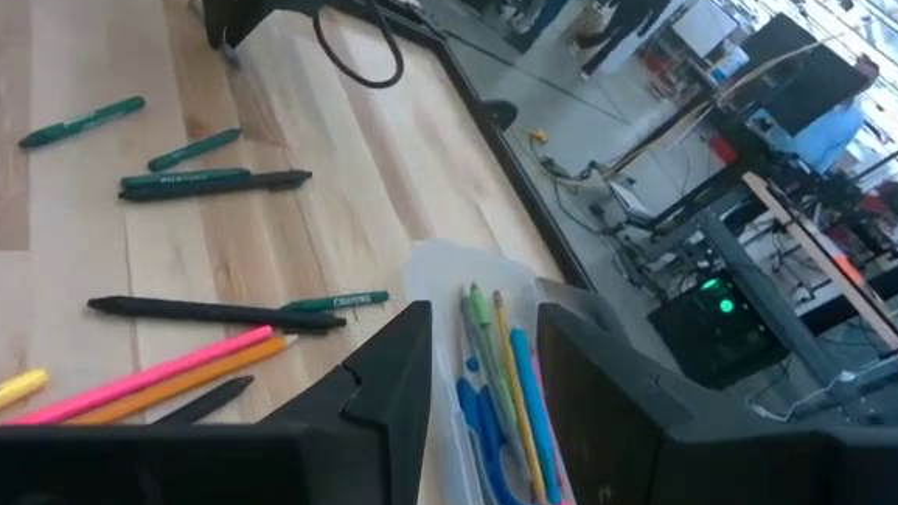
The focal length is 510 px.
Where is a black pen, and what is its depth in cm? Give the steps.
Location: (289, 322)
Endpoints: (87, 304), (341, 326)
Apparent span = sqrt((341 - 87)^2 + (326 - 304)^2) = 255 px
True span: about 14.0 cm
Depth = focal length * true span / apparent span = 510 * 14.0 / 255 = 28.0 cm
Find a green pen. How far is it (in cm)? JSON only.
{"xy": [92, 120], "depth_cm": 30.9}
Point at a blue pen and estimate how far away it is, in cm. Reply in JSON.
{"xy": [518, 337], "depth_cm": 41.5}
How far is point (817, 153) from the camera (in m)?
2.952
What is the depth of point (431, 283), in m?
0.416
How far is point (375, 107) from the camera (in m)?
0.553
